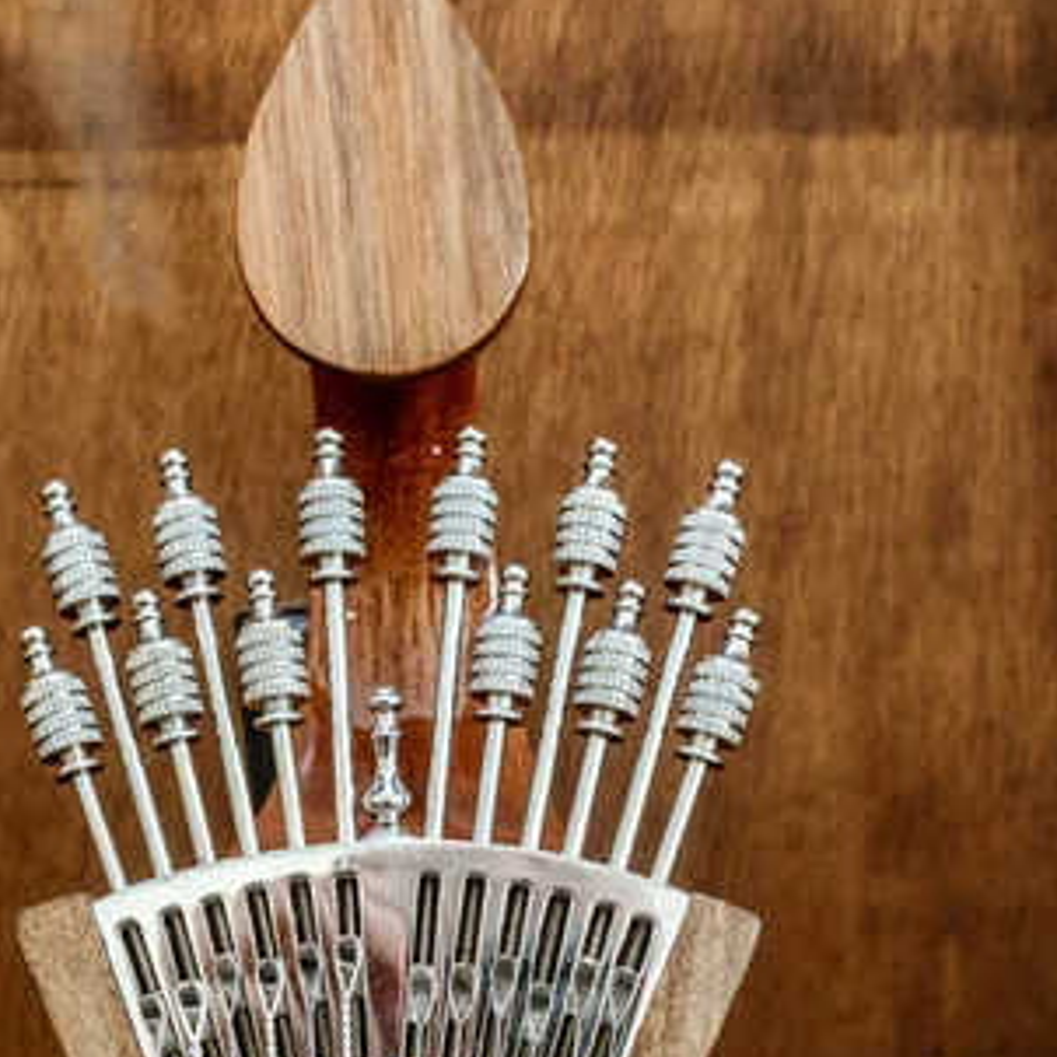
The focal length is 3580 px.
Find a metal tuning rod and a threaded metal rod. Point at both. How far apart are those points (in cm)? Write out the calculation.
Metal tuning rod: pixel (691, 607), depth: about 49.6 cm
Threaded metal rod: pixel (334, 575), depth: about 49.8 cm
Difference in the image plane: about 5.0 cm
Depth difference = 49.8 - 49.6 = 0.2 cm
Total distance = sqrt(difference in the image plane^2 + depth difference^2) = sqrt(5.0^2 + 0.2^2) = 5.0 cm
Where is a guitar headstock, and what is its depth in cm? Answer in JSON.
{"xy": [411, 869], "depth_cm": 49.3}
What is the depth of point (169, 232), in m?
0.635
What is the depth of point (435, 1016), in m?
0.495
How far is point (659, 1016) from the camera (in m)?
0.495
